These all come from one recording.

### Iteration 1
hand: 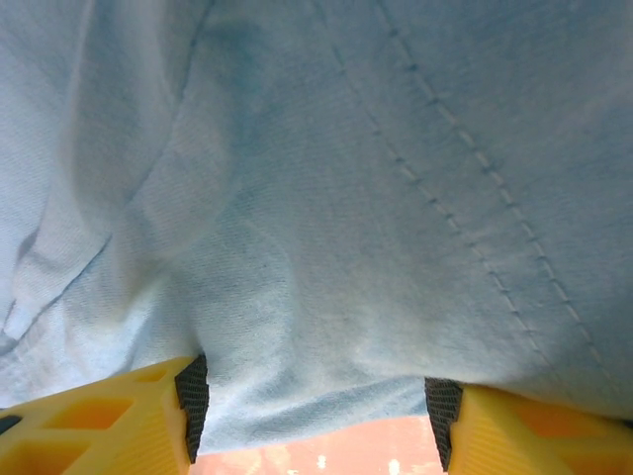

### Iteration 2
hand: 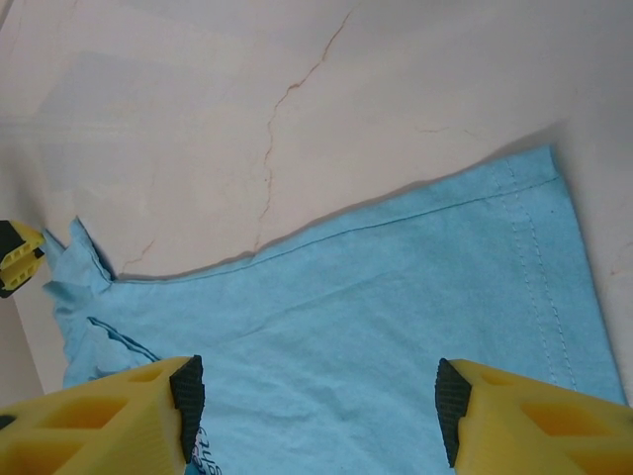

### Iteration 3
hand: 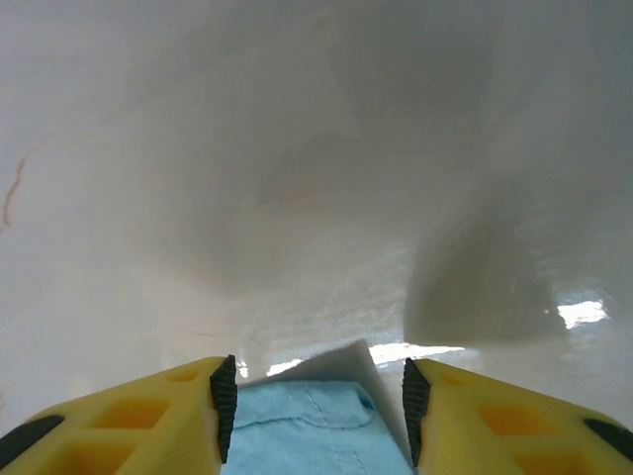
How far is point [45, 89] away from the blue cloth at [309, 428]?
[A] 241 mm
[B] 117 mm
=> [B] 117 mm
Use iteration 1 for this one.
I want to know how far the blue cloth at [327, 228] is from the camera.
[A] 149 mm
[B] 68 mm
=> [B] 68 mm
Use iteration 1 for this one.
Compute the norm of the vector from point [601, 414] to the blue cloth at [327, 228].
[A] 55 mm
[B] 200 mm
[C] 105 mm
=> [A] 55 mm
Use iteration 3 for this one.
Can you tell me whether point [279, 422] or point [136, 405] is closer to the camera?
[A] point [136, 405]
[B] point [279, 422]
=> [A] point [136, 405]
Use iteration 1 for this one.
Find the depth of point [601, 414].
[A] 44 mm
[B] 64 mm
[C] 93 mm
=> [B] 64 mm
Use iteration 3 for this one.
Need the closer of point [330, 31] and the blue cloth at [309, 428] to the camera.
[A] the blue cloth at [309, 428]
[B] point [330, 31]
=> [B] point [330, 31]
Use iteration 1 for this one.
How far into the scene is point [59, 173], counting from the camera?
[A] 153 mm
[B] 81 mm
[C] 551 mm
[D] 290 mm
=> [B] 81 mm
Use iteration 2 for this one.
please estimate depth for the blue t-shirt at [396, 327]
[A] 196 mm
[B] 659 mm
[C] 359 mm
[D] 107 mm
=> [A] 196 mm
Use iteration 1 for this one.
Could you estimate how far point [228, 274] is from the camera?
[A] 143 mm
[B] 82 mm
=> [B] 82 mm
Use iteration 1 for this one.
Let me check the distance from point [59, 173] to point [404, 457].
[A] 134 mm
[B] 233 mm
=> [A] 134 mm
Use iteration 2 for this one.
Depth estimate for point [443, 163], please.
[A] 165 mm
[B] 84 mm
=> [A] 165 mm
